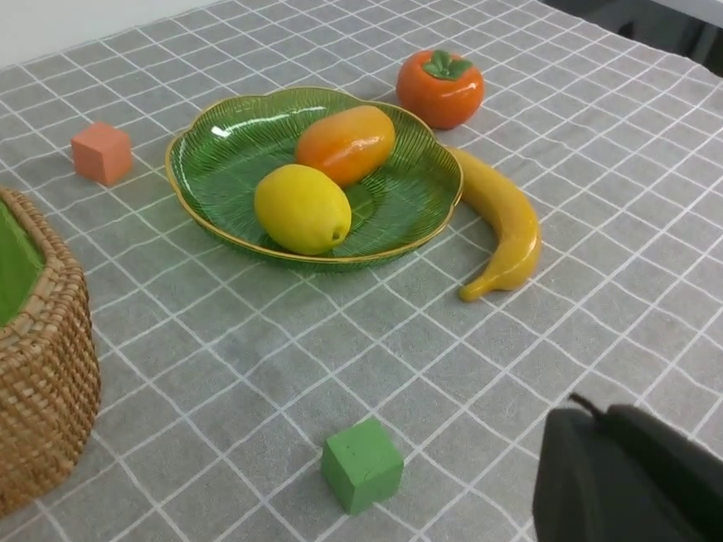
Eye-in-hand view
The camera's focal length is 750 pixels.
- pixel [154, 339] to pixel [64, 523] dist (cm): 14
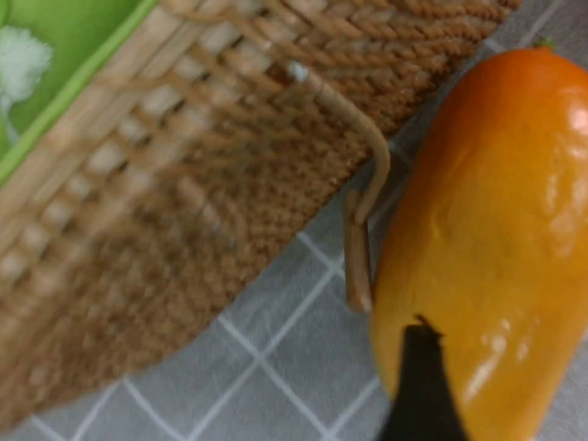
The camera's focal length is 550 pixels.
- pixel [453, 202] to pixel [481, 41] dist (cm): 8
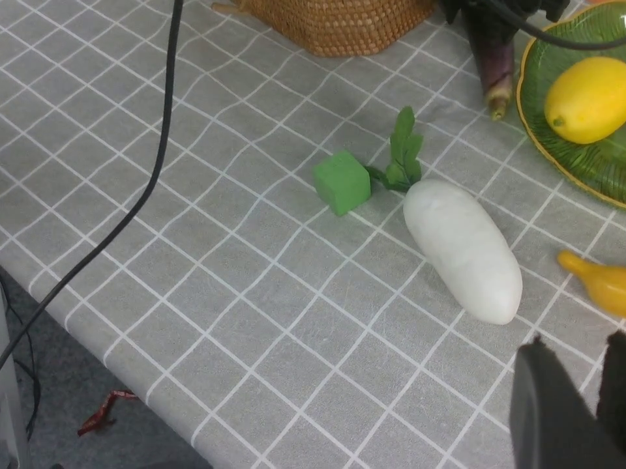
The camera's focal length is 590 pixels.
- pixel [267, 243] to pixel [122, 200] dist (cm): 14
